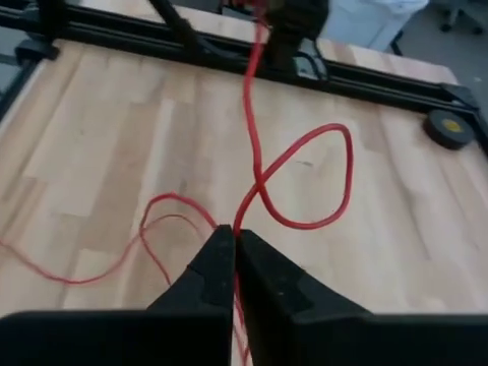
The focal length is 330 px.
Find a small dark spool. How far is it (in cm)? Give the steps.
Location: (448, 130)
Endpoints: (427, 116), (467, 143)
Size in pixels = √((467 − 427)² + (143 − 116)²) = 48 px
Physical size ≈ 7.4 cm
Depth = focal length × physical size ÷ size in pixels = 330 × 7.4 ÷ 48 = 50.9 cm
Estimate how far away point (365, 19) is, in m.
1.44
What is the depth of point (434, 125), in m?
0.53
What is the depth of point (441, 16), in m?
2.87
